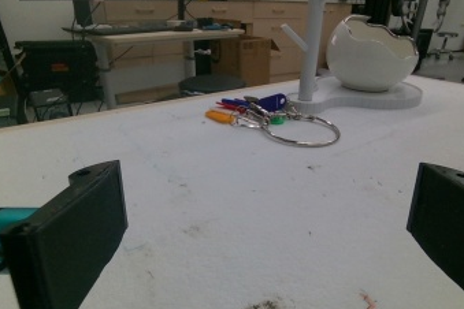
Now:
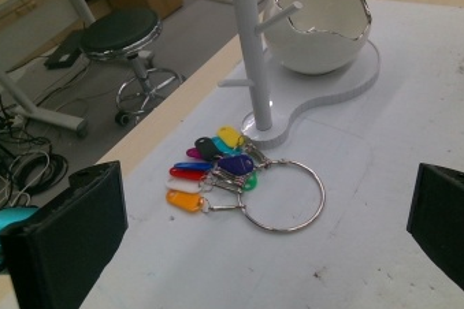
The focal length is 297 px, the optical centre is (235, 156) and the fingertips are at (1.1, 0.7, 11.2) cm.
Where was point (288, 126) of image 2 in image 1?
[324, 102]
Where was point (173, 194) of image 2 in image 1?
[211, 112]
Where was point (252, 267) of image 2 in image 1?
[256, 152]
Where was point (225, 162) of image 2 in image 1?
[262, 100]
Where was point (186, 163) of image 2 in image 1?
[230, 99]
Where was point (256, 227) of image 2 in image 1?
[270, 138]
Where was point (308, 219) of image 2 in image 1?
[318, 143]
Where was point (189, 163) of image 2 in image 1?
[233, 102]
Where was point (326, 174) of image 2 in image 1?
[347, 130]
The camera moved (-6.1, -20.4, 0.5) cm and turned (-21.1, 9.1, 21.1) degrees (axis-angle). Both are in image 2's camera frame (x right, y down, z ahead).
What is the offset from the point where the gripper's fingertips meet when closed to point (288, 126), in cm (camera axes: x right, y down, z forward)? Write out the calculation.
Same point in image 1: (324, 102)
Lens distortion: small
With the camera's turn undone = (324, 102) rotated by (21.1, -9.1, -21.1) degrees = (235, -45)
Parallax in y = -45 - 126 = -171 px
Pixels from centre = -45 - 156 = -201 px
Depth = (focal length × move down - pixels from centre × move ahead) / parallax = (297 × (-20.4) - (-201) × 0.5) / (-171) = (-6058.8 - (-100.5)) / (-171) = -5958.3 / (-171) = 34.8 cm
Right of the camera = (x - centre x) × depth / focal length = (288 - 235) × 34.8 / 297 = 6.2 cm
Down from the camera = (y - centre y) × depth / focal length = (126 - 156) × 34.8 / 297 = -3.5 cm
Offset = (right, down, depth) - fingertips = (6.2, -3.5, 34.8) - (1.1, 0.7, 11.2) = (5.1, -4.2, 23.6) cm
Would the fingertips close on that exact spot? no
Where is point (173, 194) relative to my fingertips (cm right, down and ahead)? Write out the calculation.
Same point in image 1: (211, 112)
Lens distortion: small
With the camera's turn undone = (211, 112) rotated by (21.1, -9.1, -21.1) degrees = (118, 11)
Parallax in y = 11 - 194 = -183 px
Pixels from centre = 11 - 156 = -145 px
Depth = (focal length × move down - pixels from centre × move ahead) / parallax = (297 × (-20.4) - (-145) × 0.5) / (-183) = (-6058.8 - (-72.5)) / (-183) = -5986.3 / (-183) = 32.7 cm
Right of the camera = (x - centre x) × depth / focal length = (173 - 235) × 32.7 / 297 = -6.8 cm
Down from the camera = (y - centre y) × depth / focal length = (194 - 156) × 32.7 / 297 = 4.2 cm
Offset = (right, down, depth) - fingertips = (-6.8, 4.2, 32.7) - (1.1, 0.7, 11.2) = (-7.9, 3.5, 21.5) cm
Would the fingertips close on that exact spot? no
